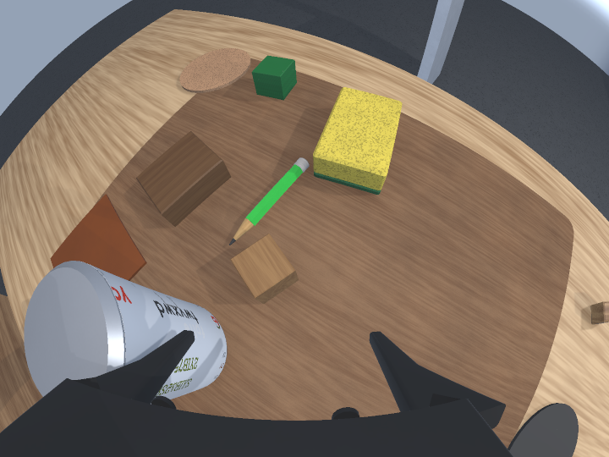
what is distance of the spot at (295, 255) to the camera
[a] 20.6cm [b] 10.0cm
Answer: [a]
Who's farther from the camera here, the pencil @ (271, 197) or the can @ (113, 330)?
[a] the can [b] the pencil
Answer: [b]
Distance from camera to the block @ (183, 178): does it exceed 50cm?
[a] No [b] Yes
Answer: [a]
Measure the straight-line distance from the sponge @ (358, 140) to the tile @ (101, 243).
[a] 24.9cm [b] 49.9cm [c] 12.4cm
Answer: [a]
Along the viewing direction, how far away is the sponge @ (358, 140)?
[a] 20.6cm [b] 41.5cm [c] 10.2cm [d] 5.1cm
Answer: [a]
